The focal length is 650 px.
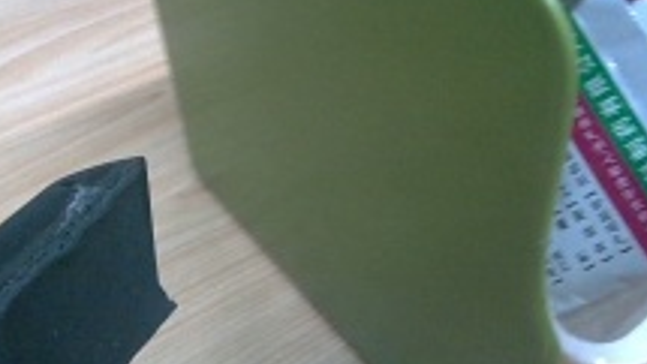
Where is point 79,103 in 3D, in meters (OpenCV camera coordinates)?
(-0.098, -0.032, 0.269)

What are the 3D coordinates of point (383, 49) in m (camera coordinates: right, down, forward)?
(0.010, -0.022, 0.108)

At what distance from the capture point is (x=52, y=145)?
0.25 meters

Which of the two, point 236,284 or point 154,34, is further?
point 154,34

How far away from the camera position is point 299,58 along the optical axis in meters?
0.13

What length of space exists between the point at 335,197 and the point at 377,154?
0.03 m

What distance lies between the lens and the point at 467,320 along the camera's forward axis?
12.4 centimetres

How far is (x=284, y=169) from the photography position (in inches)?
6.51

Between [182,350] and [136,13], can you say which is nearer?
[182,350]

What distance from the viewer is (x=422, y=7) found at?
0.10 m

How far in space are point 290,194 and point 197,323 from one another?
0.174ft

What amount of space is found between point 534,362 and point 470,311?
0.049 ft

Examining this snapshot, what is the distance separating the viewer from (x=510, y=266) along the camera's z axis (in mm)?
105

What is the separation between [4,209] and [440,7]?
0.619 feet

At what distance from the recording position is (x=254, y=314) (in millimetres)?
195

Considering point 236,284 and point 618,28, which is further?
point 236,284

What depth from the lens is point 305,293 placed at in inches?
7.65

